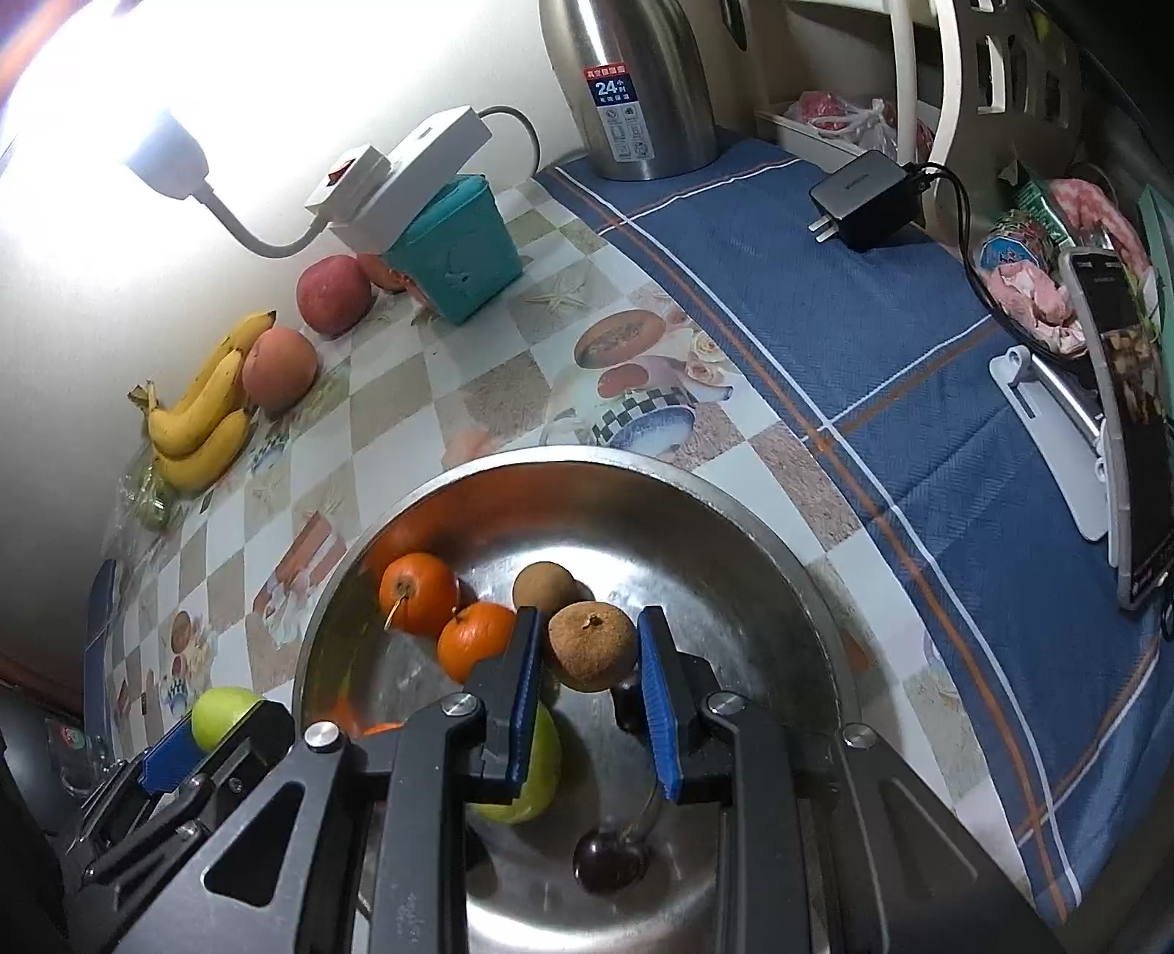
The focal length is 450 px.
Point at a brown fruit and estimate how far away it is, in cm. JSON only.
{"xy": [591, 646], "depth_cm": 10.9}
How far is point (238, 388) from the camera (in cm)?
31.7
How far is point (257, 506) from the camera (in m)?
0.290
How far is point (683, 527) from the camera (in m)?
0.164
